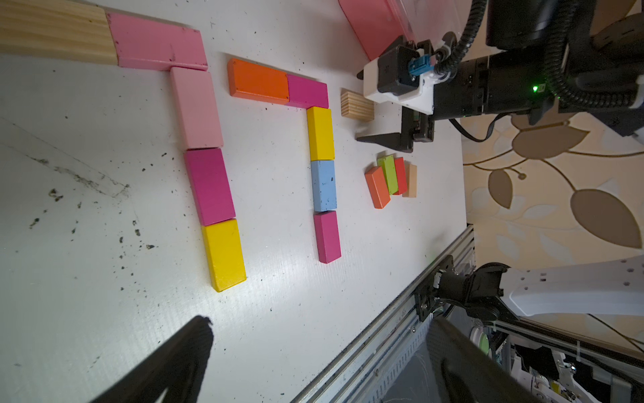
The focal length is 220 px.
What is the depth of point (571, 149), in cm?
53.5
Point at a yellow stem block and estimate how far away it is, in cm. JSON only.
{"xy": [320, 134], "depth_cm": 27.9}
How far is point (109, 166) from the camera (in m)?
0.17
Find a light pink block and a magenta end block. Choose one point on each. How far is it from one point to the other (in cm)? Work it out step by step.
Light pink block: pixel (196, 108), depth: about 18.9 cm
Magenta end block: pixel (328, 236), depth: about 28.9 cm
Offset in the image plane: about 16.3 cm
Depth offset = 28.9 - 18.9 = 10.0 cm
Distance = sqrt(offset in the image plane^2 + depth offset^2) = sqrt(16.3^2 + 10.0^2) = 19.1 cm
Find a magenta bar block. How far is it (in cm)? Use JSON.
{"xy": [308, 93], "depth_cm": 26.7}
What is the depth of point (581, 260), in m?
0.56
